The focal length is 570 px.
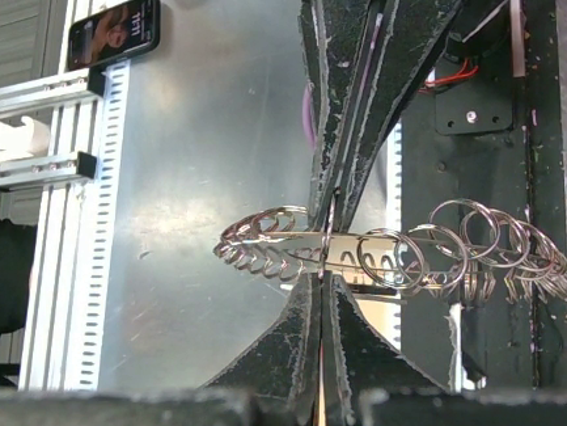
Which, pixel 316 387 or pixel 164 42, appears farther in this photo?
pixel 164 42

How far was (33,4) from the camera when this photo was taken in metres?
2.19

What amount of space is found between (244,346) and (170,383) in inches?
3.80

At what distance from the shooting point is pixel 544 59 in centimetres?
49.8

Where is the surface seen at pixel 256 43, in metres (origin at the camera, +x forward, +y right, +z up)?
(0.644, -0.030, 0.191)

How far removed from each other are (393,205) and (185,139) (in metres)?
0.27

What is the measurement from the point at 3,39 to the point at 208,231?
2.00 m

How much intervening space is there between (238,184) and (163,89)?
170 millimetres

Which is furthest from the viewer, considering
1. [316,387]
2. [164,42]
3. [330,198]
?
[164,42]

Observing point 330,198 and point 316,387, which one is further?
point 330,198

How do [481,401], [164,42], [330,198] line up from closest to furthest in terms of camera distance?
[481,401]
[330,198]
[164,42]

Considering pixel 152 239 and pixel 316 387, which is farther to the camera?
pixel 152 239

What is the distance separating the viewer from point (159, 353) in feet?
2.04

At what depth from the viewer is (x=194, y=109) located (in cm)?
66.6

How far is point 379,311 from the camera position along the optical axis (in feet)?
1.69

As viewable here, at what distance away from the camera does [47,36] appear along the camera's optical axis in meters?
2.12

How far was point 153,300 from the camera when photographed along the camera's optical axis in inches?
25.15

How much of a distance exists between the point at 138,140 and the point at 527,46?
447mm

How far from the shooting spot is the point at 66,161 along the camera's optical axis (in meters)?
0.71

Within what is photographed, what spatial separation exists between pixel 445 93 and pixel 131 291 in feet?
1.33

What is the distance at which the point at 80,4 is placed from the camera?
794mm

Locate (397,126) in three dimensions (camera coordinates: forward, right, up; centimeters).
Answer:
(53.9, 11.1, 8.3)

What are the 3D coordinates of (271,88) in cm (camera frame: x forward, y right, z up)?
(62.1, -1.1, 13.6)
